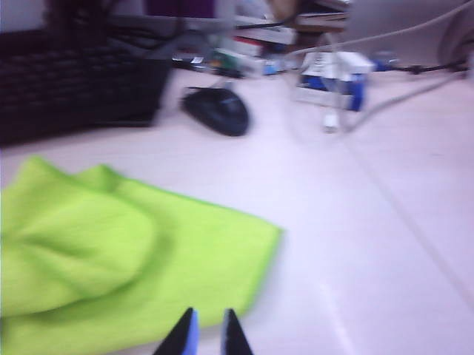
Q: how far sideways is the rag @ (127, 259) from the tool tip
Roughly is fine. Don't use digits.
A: seven centimetres left
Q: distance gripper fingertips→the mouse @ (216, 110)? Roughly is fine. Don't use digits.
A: thirty-two centimetres
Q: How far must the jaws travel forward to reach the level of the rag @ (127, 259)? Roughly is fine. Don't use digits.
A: eleven centimetres
